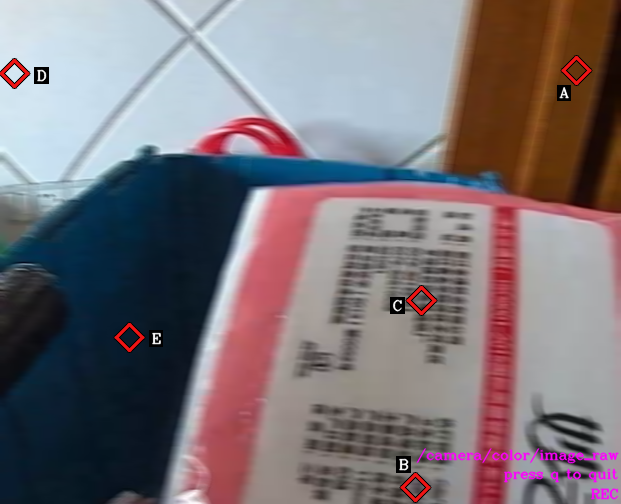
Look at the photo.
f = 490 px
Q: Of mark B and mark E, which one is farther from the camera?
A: Mark E
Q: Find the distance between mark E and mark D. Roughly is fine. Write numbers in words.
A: Sixty-seven centimetres
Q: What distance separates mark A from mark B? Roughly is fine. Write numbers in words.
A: Seventy-four centimetres
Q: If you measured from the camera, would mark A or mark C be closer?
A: Mark C
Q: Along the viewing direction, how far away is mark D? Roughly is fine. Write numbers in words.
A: Seventy-nine centimetres
